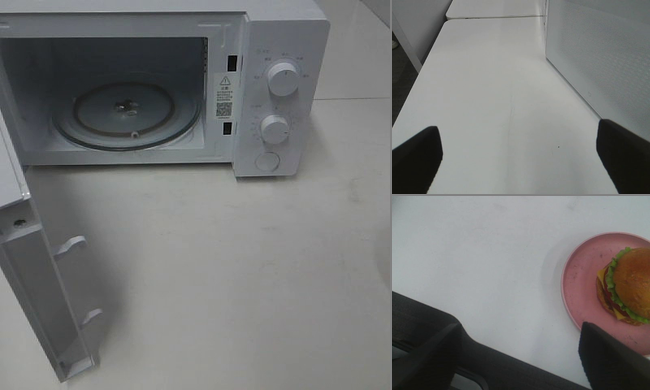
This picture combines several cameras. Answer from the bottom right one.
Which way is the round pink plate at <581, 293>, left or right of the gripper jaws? right
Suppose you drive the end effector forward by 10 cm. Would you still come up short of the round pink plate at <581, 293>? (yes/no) yes
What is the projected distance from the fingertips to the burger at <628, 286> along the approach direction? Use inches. 5.9
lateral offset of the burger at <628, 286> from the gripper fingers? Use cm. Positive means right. 14.7
